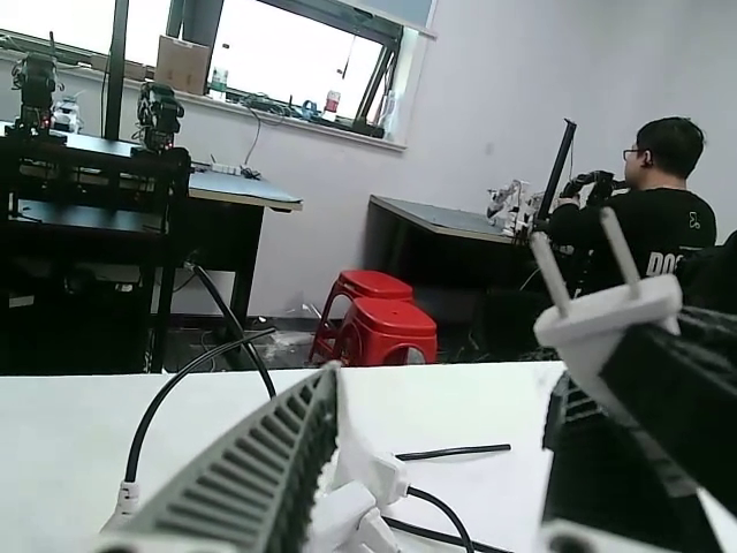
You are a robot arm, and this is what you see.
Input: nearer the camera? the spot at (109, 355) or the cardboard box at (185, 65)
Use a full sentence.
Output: Of the spot at (109, 355) and the cardboard box at (185, 65), the shallower in depth is the spot at (109, 355).
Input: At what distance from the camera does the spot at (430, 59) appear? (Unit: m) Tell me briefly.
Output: The spot at (430, 59) sits 1.57 m from the camera.
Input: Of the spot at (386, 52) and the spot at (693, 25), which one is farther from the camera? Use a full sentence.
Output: Seen from the camera, of the spot at (693, 25) and the spot at (386, 52) the further one is the spot at (693, 25).
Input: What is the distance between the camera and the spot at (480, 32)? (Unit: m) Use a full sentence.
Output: The camera's distance to the spot at (480, 32) comes out to 1.60 m.
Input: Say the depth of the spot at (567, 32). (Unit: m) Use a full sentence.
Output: The photo places the spot at (567, 32) at a depth of 1.72 m.
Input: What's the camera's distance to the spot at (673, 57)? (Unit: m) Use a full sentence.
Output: Looking through the camera, the spot at (673, 57) is about 1.89 m away.
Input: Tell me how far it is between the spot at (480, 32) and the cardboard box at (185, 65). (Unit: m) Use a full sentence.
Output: In the real scene, the spot at (480, 32) and the cardboard box at (185, 65) are separated by 0.89 m, point to point.
